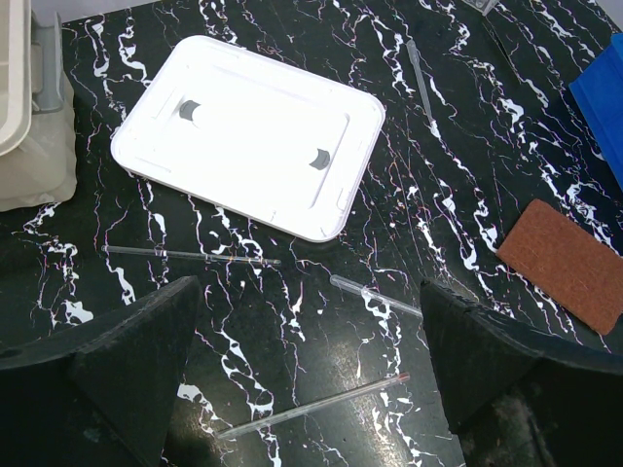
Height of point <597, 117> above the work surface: 2.0 cm
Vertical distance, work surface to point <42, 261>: 0.0 cm
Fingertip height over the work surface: 27.0 cm
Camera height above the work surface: 41.7 cm
